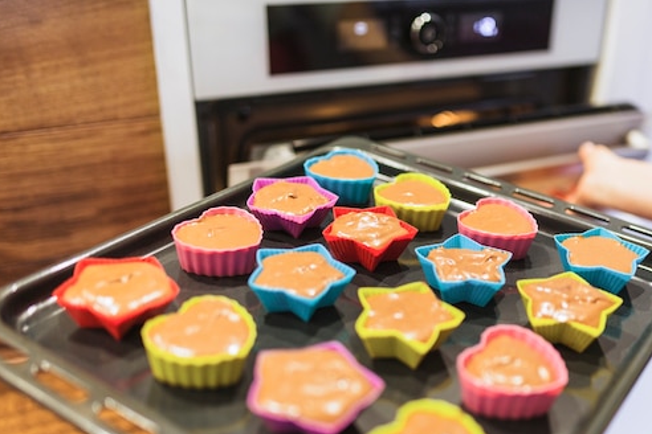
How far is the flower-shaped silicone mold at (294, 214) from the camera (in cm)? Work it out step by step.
Opposite edges: (247, 201), (337, 201)
Real size ≈ 8.5 cm
Size in pixels = 337 - 247 = 90 px
Focal length ≈ 740 px
Distance from the camera = focal length × real size / size in pixels = 740 × 8.5 / 90 = 69.9 cm
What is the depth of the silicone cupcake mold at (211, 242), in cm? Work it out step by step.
Opposite edges: (171, 233), (263, 233)
Real size ≈ 7.9 cm
Size in pixels = 263 - 171 = 92 px
Distance from the camera = focal length × real size / size in pixels = 740 × 7.9 / 92 = 63.5 cm
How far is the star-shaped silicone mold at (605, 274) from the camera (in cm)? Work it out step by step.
Opposite edges: (554, 235), (634, 274)
Real size ≈ 8.1 cm
Size in pixels = √((634 - 554)² + (274 - 235)²) = 89 px
Distance from the camera = focal length × real size / size in pixels = 740 × 8.1 / 89 = 67.3 cm
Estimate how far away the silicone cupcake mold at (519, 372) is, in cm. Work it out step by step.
Opposite edges: (457, 372), (568, 372)
Real size ≈ 7.9 cm
Size in pixels = 568 - 457 = 111 px
Distance from the camera = focal length × real size / size in pixels = 740 × 7.9 / 111 = 52.7 cm
